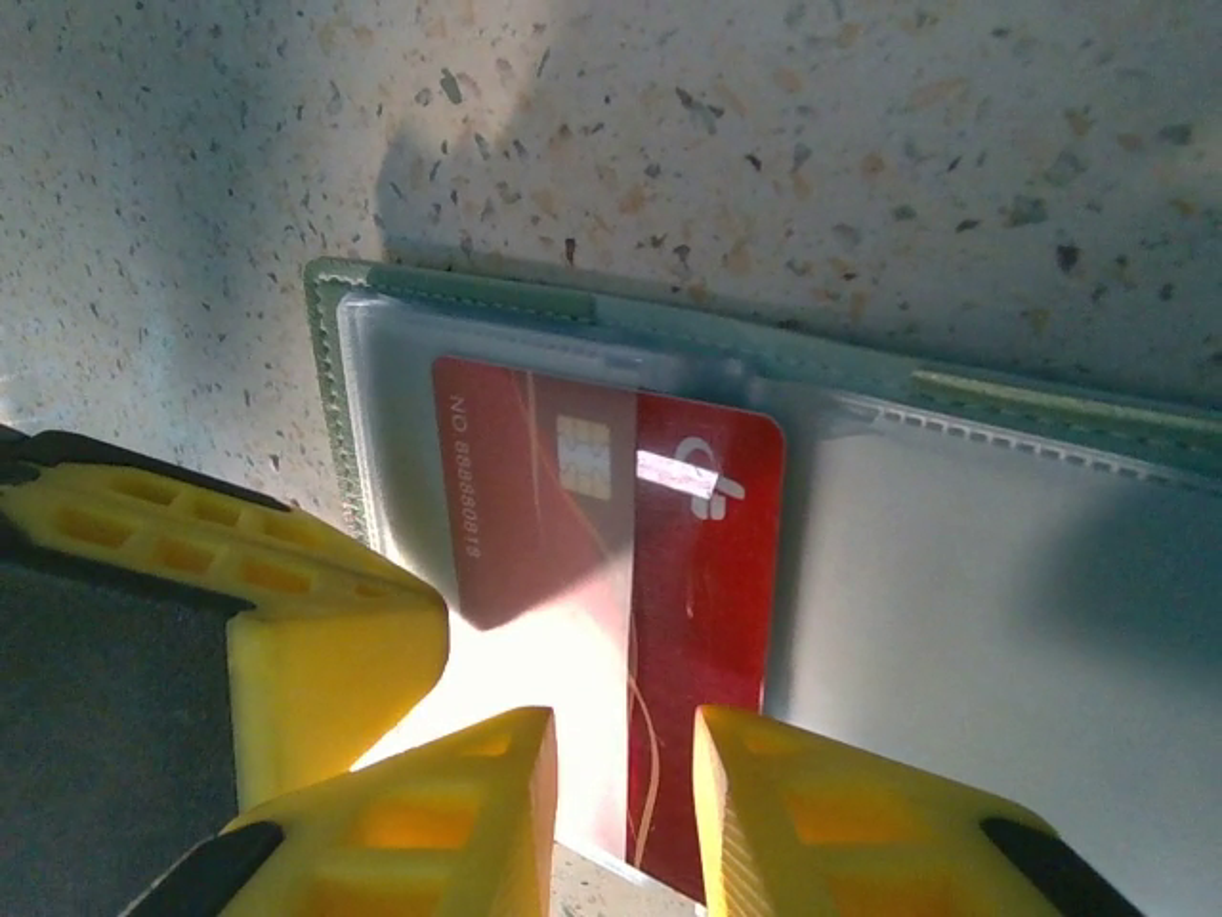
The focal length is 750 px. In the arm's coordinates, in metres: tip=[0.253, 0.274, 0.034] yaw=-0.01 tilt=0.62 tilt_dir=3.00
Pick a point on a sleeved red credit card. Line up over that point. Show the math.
Sleeved red credit card: at (617, 514)
Where the gripper would land: (687, 680)
Gap right in the picture ≈ -0.011 m
Gap up in the picture ≈ 0.023 m
Picture right, in the arm's axes = (cos(yaw), sin(yaw)) = (cos(-0.01), sin(-0.01)) = (1.000, -0.010)
Picture up, in the arm's axes = (-sin(yaw), cos(yaw)) = (0.010, 1.000)
Move = gap right · picture right + gap up · picture up = -0.011 · (1.000, -0.010) + 0.023 · (0.010, 1.000) = (-0.011, 0.023) m
Target = tip + move = (0.253, 0.274) + (-0.011, 0.023) = (0.242, 0.297) m
Distance to move = √((-0.011)² + 0.023²) = 0.025 m
Lined up before the move (within 0.02 m)? 0.025 ≥ 0.02, so no
